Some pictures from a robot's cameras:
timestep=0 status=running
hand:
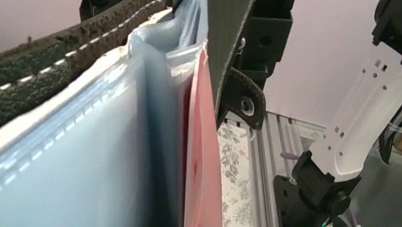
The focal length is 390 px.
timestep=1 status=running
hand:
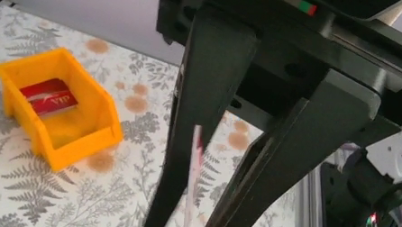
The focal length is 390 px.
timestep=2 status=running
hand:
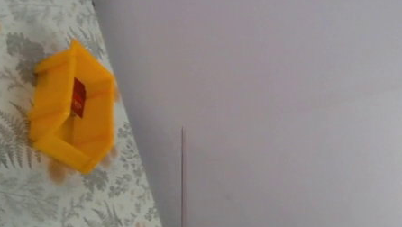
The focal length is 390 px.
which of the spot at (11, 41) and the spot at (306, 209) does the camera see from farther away The spot at (306, 209) sits farther back.
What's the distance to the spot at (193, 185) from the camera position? I'd estimate 93.6 cm.
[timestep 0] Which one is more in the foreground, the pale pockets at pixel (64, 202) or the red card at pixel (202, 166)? The nearer one is the pale pockets.
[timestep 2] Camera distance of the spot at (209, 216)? I'd say 93.7 cm.
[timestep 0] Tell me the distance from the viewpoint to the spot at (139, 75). 7.6 cm, roughly.
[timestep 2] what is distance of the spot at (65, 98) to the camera Approximately 54.6 cm.
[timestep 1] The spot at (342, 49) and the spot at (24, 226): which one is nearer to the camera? The spot at (342, 49) is closest.
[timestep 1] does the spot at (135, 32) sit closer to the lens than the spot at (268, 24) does No.
